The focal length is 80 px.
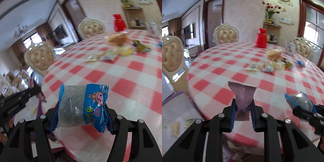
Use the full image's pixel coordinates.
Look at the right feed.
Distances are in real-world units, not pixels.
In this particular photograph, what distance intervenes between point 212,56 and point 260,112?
53.9cm

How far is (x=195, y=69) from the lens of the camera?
1.198 ft

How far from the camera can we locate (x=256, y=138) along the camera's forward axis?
0.452ft

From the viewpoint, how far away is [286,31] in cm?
123.0

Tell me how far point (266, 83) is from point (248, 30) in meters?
1.513

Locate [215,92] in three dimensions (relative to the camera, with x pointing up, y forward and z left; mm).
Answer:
(-39, 245, 92)

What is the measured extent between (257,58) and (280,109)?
392 millimetres

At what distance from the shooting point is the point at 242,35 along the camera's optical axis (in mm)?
1489

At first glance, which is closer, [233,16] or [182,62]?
[182,62]

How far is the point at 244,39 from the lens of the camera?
152.7cm

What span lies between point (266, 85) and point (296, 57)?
2.348ft

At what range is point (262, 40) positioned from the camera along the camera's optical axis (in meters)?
0.754

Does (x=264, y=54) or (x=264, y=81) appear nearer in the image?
(x=264, y=81)

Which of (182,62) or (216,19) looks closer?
(182,62)

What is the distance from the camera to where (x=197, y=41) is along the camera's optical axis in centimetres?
244.6

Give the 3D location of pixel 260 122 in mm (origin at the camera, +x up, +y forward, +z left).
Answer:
(-44, 71, -19)

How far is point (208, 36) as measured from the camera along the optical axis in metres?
2.206

